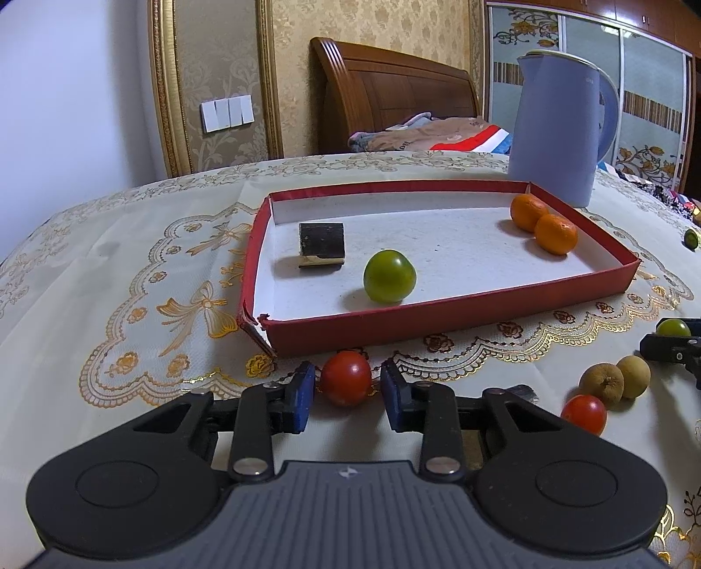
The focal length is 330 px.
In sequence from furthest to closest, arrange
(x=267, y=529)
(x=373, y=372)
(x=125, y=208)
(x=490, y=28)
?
(x=490, y=28) → (x=125, y=208) → (x=373, y=372) → (x=267, y=529)

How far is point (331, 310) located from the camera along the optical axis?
219mm

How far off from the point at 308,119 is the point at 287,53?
0.28 meters

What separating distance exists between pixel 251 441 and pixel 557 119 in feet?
1.66

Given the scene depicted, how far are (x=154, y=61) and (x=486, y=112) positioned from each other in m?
3.39

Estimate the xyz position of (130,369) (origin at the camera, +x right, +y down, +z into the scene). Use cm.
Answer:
(-14.1, 5.1, 17.7)

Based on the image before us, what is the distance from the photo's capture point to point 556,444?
5.9 centimetres

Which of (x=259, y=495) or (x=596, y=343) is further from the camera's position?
(x=596, y=343)

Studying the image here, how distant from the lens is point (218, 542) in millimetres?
38

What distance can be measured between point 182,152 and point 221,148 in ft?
0.45

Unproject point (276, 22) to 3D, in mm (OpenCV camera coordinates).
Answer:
(-241, -921, 828)

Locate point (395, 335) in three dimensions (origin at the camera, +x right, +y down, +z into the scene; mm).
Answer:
(28, 26, 189)

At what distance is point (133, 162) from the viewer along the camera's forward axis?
2.352ft

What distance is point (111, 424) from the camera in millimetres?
142

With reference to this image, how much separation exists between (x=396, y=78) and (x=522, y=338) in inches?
61.48

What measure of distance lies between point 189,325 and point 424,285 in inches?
6.81

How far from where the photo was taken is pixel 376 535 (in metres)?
0.04

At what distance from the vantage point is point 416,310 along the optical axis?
174 millimetres

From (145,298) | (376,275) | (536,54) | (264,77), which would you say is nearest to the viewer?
(376,275)

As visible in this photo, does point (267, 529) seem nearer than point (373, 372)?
Yes

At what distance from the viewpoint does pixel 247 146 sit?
0.92 metres

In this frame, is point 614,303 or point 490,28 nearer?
point 614,303

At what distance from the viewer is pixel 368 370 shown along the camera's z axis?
15.1 centimetres
